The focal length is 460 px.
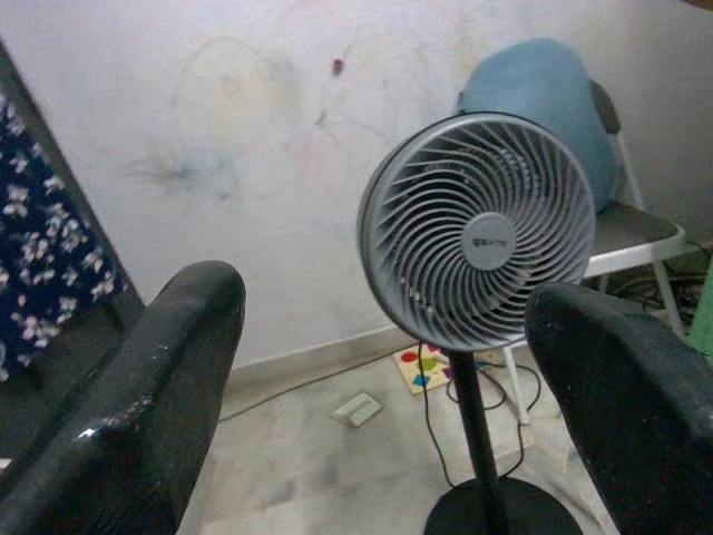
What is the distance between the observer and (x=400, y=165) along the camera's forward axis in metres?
0.442

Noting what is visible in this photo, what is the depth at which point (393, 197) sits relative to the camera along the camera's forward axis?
1.472ft

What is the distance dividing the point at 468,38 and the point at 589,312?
1.190 m

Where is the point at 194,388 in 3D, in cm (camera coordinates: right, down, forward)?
(-2.6, 1.9, 7.2)

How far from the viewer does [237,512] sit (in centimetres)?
101.3

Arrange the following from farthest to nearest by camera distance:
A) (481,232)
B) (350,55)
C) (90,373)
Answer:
1. (350,55)
2. (481,232)
3. (90,373)

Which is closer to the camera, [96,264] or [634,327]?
[634,327]

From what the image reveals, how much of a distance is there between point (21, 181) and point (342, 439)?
89.8 cm

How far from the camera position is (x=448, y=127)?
44.3 cm

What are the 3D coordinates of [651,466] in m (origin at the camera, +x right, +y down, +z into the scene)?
(0.042, 0.028, 0.064)

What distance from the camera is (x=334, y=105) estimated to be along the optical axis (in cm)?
113.5

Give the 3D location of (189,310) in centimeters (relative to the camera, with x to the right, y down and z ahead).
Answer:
(-2.7, 0.7, 7.3)

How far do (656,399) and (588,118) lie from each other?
3.763 ft

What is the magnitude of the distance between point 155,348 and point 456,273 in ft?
1.431

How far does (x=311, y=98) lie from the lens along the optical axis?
112.4cm

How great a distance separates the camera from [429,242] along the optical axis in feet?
1.522

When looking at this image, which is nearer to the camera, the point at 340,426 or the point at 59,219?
the point at 59,219

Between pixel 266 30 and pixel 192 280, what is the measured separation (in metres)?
1.144

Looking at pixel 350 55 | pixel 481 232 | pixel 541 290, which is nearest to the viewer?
pixel 541 290

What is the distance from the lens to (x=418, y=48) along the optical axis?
1100 mm

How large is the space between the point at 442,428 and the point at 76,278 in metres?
0.887

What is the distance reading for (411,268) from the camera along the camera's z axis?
47.4cm

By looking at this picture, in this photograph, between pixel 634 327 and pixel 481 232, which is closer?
pixel 634 327
